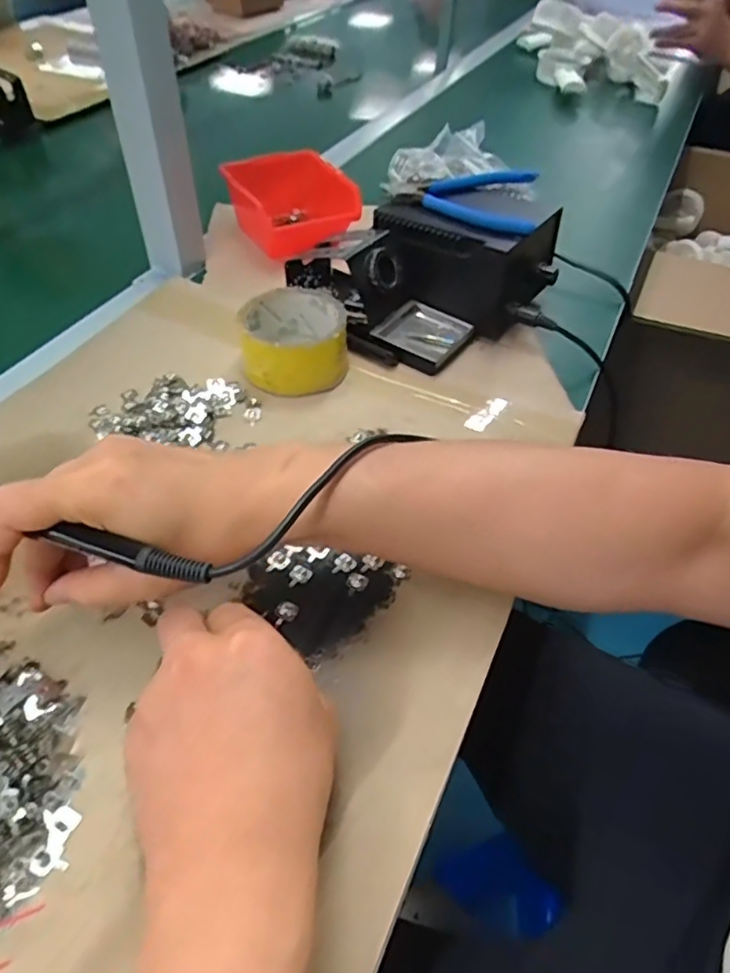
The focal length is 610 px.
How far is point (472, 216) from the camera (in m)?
0.544
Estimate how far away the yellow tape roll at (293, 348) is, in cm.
50.0
